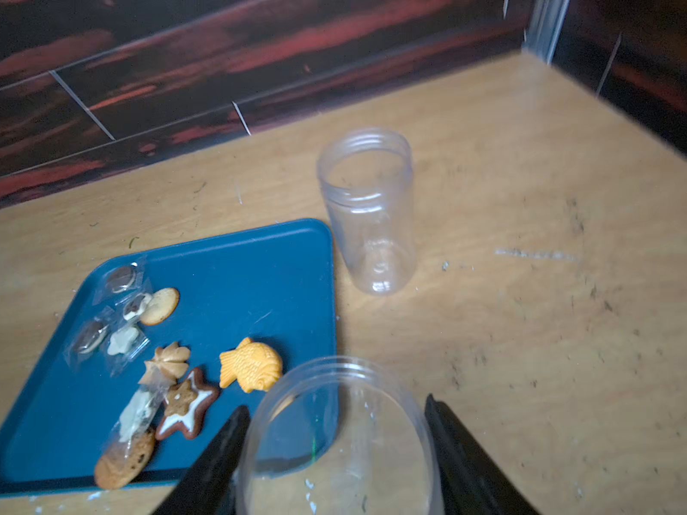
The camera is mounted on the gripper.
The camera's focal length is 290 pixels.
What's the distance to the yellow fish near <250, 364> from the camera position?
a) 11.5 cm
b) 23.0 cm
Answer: b) 23.0 cm
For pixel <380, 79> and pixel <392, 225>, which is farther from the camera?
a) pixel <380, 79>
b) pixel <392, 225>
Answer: a) pixel <380, 79>
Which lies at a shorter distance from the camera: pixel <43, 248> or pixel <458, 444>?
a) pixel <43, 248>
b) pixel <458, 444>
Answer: b) pixel <458, 444>
